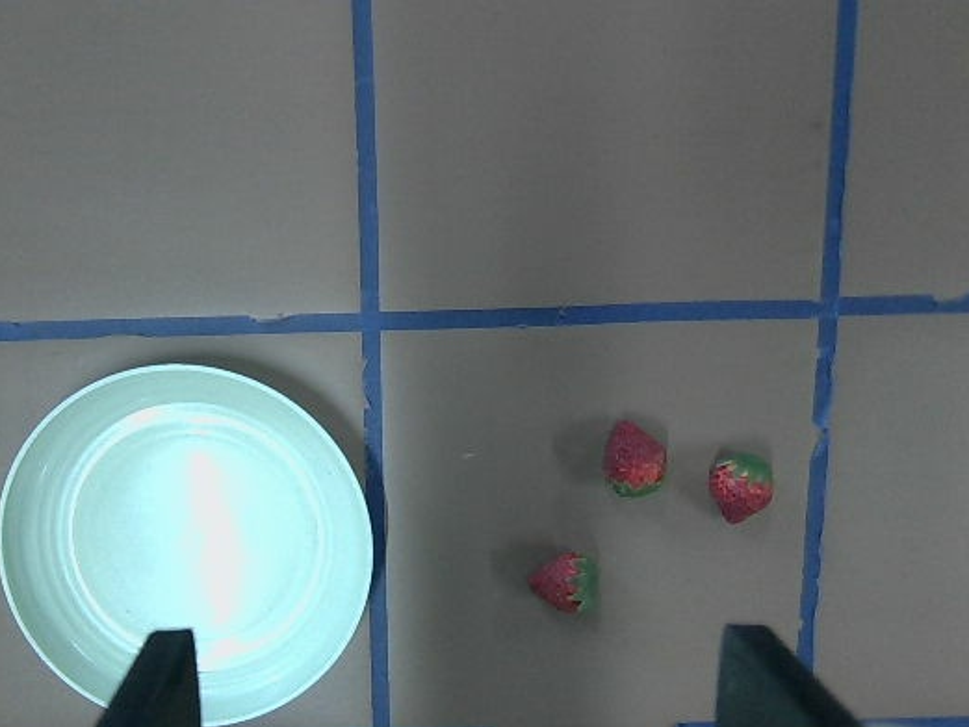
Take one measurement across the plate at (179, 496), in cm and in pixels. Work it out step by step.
Actual span ≈ 19.7 cm
Edges: (0, 502), (369, 580)
Span in pixels = √((369 - 0)² + (580 - 502)²) = 377 px
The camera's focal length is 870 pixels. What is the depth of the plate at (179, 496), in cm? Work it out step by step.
Depth = focal length · actual span / span in pixels = 870 · 19.7 / 377 = 45.5 cm
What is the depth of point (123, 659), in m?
0.478
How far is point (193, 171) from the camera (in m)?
0.437
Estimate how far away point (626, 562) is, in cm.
47.4
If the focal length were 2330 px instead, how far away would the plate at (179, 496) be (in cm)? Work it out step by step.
Depth = focal length · actual span / span in pixels = 2330 · 19.7 / 377 = 121.8 cm
